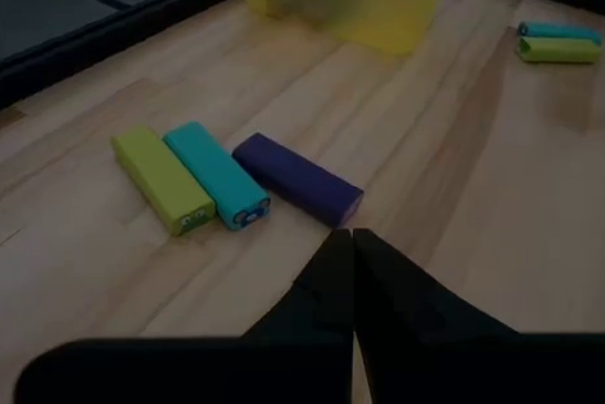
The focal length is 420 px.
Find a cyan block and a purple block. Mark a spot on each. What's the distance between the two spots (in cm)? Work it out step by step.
Cyan block: at (241, 197), depth ≈ 21.8 cm
Purple block: at (309, 188), depth ≈ 22.9 cm
Gap across the image ≈ 3.6 cm
Depth gap = 22.9 − 21.8 = 1.1 cm
Total distance = √(gap across the image² + depth gap²) = √(3.6² + 1.1²) = 3.8 cm
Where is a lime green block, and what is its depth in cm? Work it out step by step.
Pixel: (166, 183)
Opposite edges: (142, 192), (182, 163)
Size in pixels = √((182 − 142)² + (192 − 163)²) = 49 px
Real size ≈ 2.6 cm
Depth = focal length × real size / size in pixels = 420 × 2.6 / 49 = 22.3 cm
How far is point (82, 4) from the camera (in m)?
2.06
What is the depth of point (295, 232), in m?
0.22
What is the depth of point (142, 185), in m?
0.23
